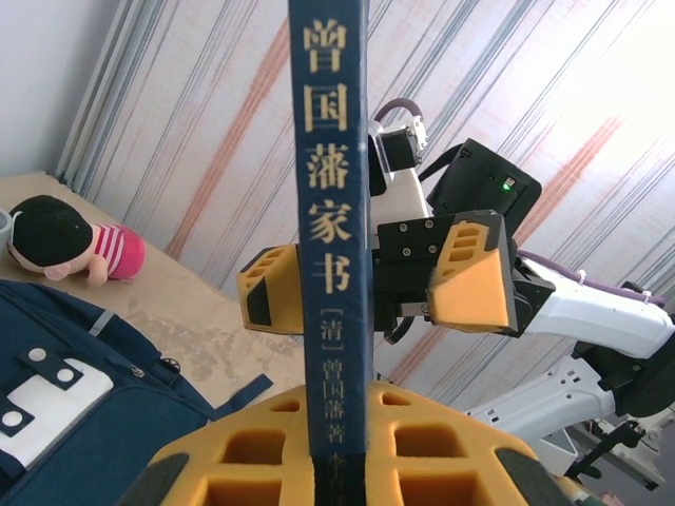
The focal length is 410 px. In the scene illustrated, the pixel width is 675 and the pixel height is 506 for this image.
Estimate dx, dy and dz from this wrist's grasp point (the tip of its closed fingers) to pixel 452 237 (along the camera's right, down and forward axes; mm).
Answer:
(59, -41, 112)

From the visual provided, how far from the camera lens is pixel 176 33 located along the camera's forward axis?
0.718 meters

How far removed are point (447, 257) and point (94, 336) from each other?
1.458 feet

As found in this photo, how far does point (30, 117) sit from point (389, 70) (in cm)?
64.7

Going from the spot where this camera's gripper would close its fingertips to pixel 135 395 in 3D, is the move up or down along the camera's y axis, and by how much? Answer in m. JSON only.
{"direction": "down", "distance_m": 0.116}

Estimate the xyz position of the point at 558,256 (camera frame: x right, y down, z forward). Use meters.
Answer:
(0.396, 0.011, 0.718)

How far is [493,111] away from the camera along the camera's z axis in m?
0.665

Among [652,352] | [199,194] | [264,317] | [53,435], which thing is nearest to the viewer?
[264,317]

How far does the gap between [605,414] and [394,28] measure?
60.8 cm

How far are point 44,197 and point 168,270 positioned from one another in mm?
229

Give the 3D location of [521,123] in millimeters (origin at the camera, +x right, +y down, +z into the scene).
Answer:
(306, -206, 665)

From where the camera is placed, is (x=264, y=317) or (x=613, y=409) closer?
(x=264, y=317)

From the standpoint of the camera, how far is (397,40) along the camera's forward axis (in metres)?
0.656

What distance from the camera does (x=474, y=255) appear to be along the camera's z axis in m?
0.178

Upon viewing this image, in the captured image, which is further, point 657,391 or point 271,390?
point 271,390

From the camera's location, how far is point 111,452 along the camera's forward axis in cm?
36.5

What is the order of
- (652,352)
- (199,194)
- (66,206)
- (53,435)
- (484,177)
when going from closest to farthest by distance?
(484,177)
(53,435)
(652,352)
(66,206)
(199,194)

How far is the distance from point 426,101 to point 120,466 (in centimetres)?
63.9

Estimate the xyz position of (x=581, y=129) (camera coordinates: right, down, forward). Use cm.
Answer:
(39.8, -19.4, 65.3)

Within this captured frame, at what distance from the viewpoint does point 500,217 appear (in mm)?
206

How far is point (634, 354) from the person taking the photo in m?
0.426

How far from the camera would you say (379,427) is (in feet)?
0.229

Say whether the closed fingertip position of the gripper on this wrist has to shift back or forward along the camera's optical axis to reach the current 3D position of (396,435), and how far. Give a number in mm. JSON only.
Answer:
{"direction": "back", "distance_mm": 23}

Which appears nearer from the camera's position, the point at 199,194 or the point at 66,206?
the point at 66,206

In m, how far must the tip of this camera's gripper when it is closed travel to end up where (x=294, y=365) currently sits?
0.641

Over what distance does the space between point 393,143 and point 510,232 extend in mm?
139

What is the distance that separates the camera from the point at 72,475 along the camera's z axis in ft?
1.101
